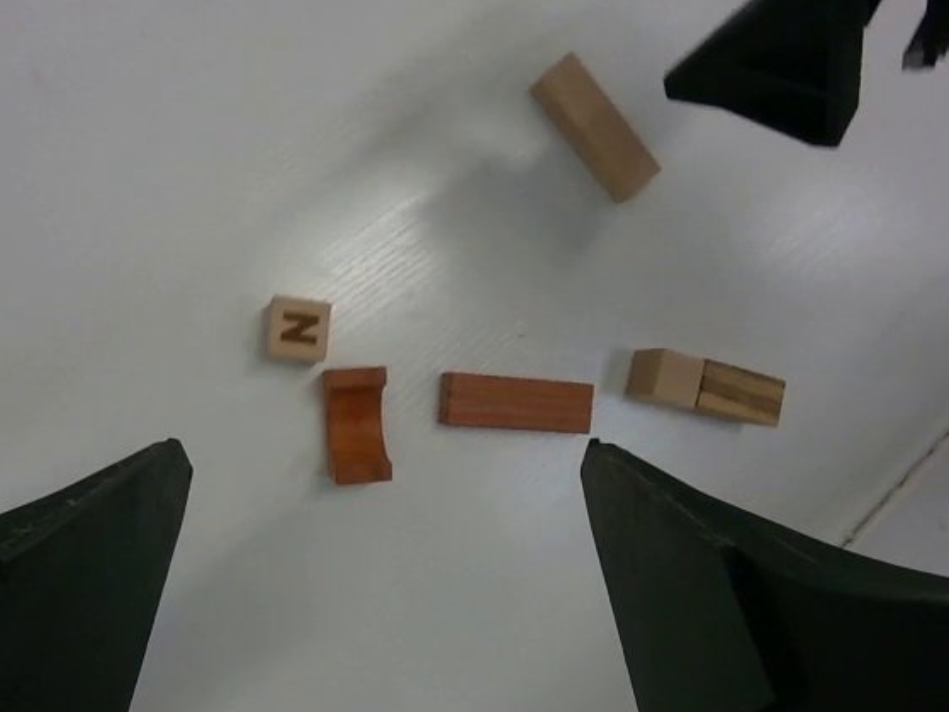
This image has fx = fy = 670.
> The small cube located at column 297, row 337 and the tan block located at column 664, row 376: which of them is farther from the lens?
the tan block
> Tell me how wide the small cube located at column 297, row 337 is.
29 mm
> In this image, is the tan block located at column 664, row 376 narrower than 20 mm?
no
